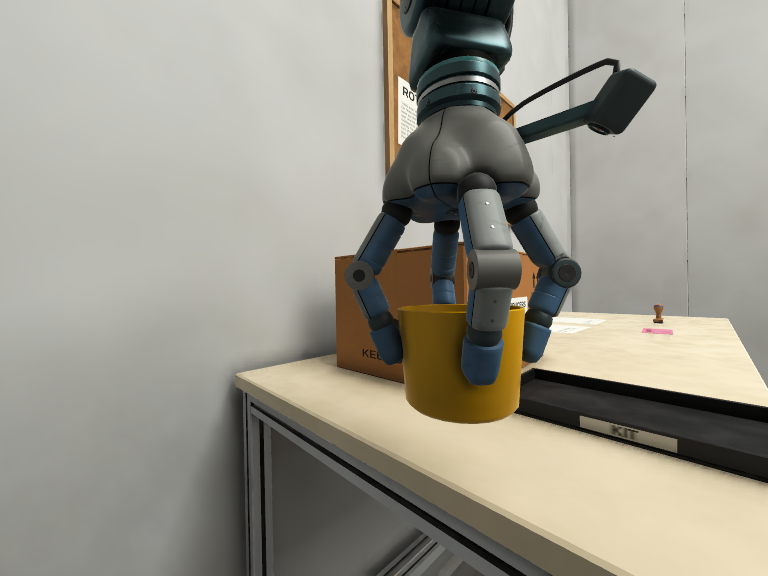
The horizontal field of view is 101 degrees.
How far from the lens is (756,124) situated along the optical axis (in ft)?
5.364

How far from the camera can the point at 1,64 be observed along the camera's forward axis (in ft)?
1.419

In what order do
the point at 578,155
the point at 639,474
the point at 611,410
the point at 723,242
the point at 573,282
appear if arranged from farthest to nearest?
1. the point at 578,155
2. the point at 723,242
3. the point at 611,410
4. the point at 639,474
5. the point at 573,282

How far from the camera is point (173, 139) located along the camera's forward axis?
572 mm

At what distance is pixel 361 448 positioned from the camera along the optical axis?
0.347 metres

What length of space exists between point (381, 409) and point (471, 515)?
192mm

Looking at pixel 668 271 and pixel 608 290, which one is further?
pixel 608 290

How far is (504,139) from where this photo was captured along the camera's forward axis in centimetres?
18.5

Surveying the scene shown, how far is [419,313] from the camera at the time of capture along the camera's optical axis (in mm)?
201

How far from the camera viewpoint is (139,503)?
1.750 ft

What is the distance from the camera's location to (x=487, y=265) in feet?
0.488

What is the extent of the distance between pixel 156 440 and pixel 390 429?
45.7 centimetres

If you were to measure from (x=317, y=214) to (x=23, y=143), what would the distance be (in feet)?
1.585

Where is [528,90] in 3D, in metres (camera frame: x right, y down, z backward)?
(0.795, -1.087, -1.732)

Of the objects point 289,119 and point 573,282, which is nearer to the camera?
point 573,282

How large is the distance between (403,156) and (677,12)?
2.812 meters

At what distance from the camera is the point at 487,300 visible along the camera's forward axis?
0.155 m

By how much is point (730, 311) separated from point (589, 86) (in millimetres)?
1646

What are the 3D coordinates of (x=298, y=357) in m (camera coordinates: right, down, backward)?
(-0.202, 0.164, -0.743)

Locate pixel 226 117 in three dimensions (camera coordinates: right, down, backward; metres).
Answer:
(-0.318, -0.344, -0.636)

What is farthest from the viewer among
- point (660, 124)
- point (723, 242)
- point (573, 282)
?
point (660, 124)

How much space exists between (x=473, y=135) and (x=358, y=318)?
17.93 inches

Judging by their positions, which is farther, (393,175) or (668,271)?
(668,271)
